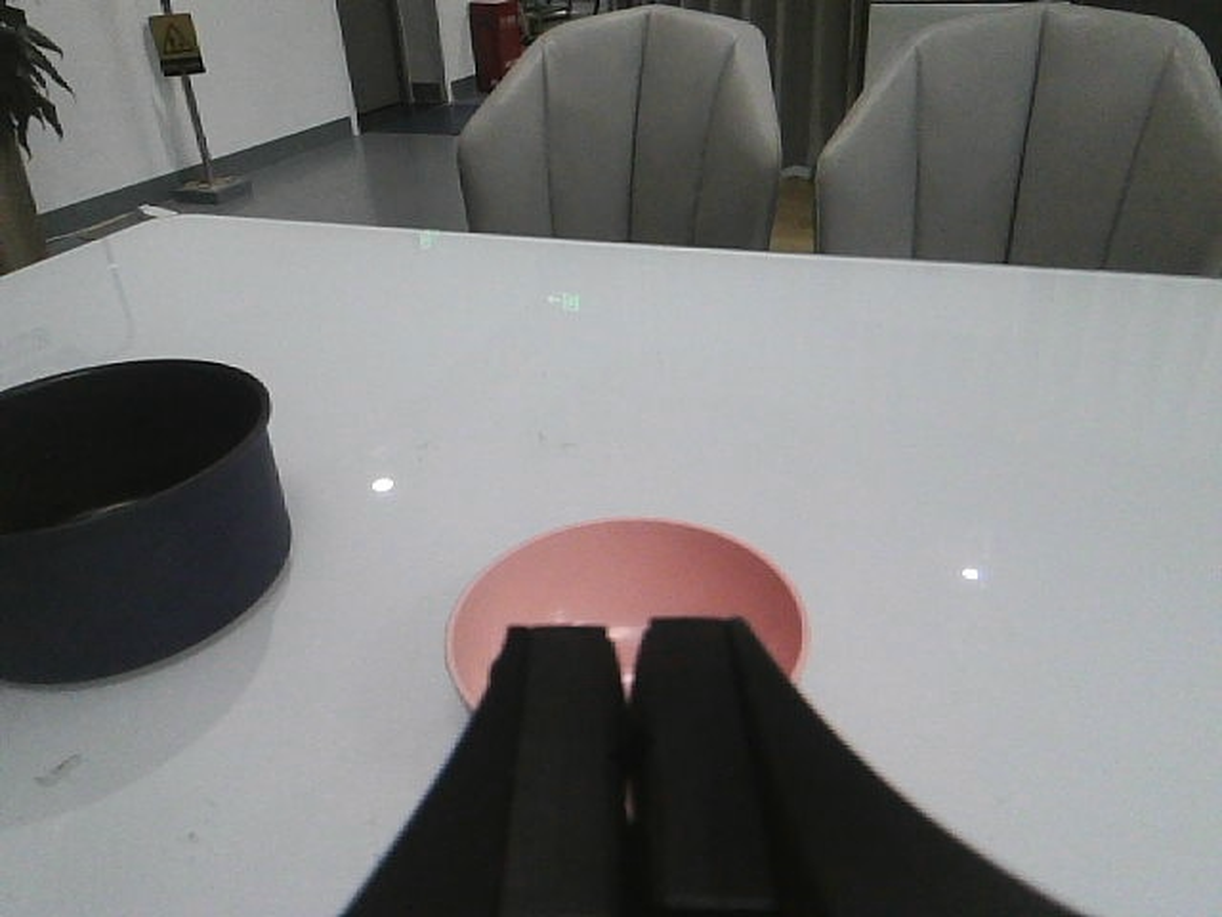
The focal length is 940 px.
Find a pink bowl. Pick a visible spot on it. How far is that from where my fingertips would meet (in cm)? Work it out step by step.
Where the fingertips would meet: at (629, 694), depth ≈ 11.7 cm
Pink bowl: at (613, 574), depth ≈ 41.1 cm
Forward = object depth − fingertip depth = 41.1 − 11.7 = 29.4 cm
Right of the fingertips ≈ 0.1 cm
Down from the fingertips ≈ 2.8 cm
Distance = √(forward² + right² + down²) = √(29.4² + 0.1² + 2.8²) = 29.5 cm
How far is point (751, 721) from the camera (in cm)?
9.0
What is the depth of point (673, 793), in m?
0.081
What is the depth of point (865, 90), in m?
1.178
